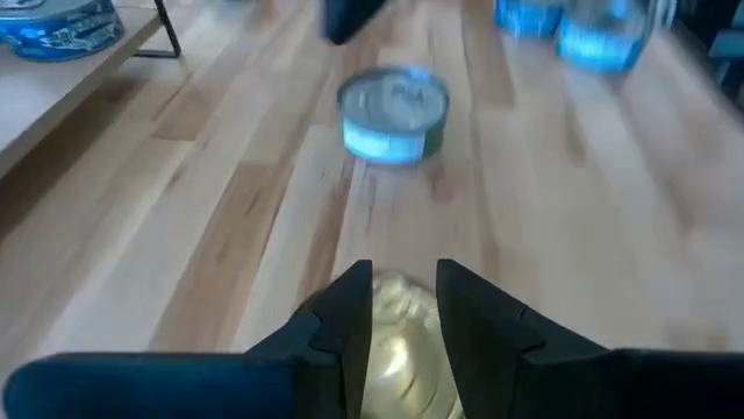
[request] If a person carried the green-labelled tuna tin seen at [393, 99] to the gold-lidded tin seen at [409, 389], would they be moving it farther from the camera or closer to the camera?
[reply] Closer.
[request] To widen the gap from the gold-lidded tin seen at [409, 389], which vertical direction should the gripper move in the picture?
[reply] Up.
